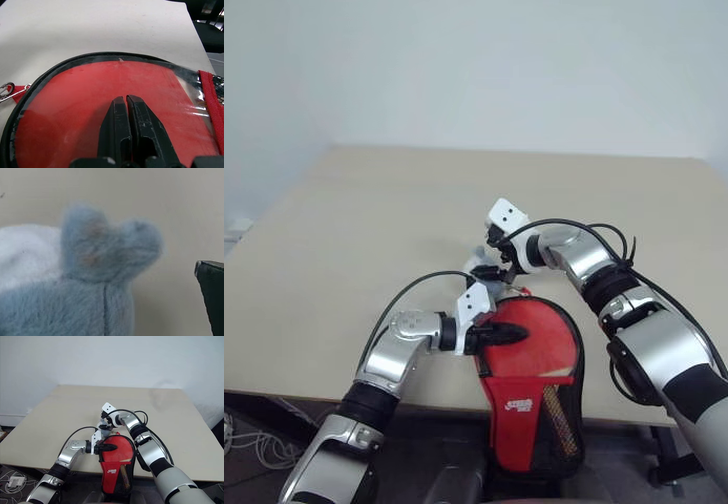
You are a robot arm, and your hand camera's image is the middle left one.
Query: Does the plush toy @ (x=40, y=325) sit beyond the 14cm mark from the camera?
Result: No
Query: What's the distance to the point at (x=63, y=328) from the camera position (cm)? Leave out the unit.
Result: 8.6
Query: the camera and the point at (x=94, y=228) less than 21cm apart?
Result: Yes
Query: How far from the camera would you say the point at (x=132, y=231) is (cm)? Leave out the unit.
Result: 9.8
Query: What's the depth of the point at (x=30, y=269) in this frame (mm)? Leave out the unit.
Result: 90
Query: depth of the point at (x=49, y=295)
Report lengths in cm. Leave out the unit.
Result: 8.6
